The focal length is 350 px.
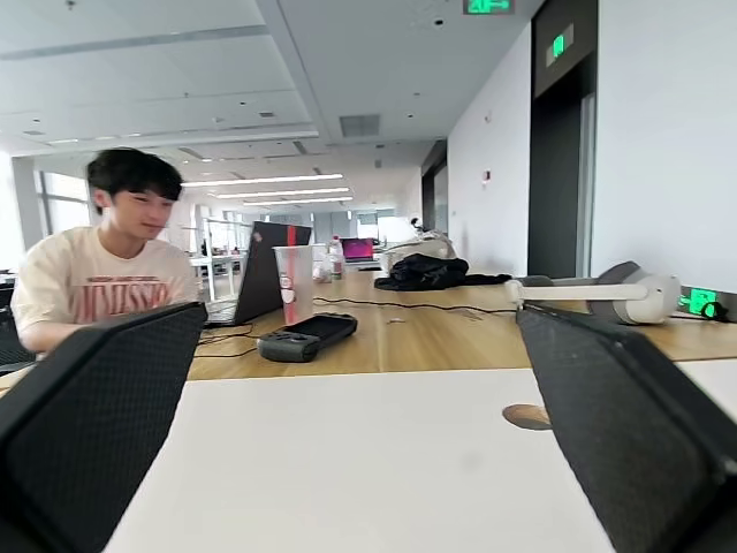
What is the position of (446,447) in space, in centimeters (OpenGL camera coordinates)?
(6.7, -13.2, -30.2)

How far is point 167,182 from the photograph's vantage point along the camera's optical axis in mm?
871

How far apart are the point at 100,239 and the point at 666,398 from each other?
1.117m

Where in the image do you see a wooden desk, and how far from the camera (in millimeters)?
(438,334), 654 millimeters

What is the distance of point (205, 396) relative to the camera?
443mm

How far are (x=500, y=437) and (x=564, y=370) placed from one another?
274 mm

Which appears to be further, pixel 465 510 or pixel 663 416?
pixel 465 510

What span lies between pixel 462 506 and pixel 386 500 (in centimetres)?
5.2

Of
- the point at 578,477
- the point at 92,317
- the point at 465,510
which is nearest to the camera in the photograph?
the point at 578,477

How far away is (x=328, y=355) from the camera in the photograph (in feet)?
1.897

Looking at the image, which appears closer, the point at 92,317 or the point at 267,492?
the point at 267,492

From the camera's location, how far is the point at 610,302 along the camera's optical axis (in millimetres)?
624

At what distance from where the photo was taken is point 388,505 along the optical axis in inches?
9.51

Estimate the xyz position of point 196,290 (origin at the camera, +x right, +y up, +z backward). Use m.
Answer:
(-0.512, 0.012, -1.033)

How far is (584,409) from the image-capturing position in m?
0.065

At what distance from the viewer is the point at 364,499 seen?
251 millimetres

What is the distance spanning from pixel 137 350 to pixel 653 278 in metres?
0.757

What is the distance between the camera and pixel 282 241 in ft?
2.585
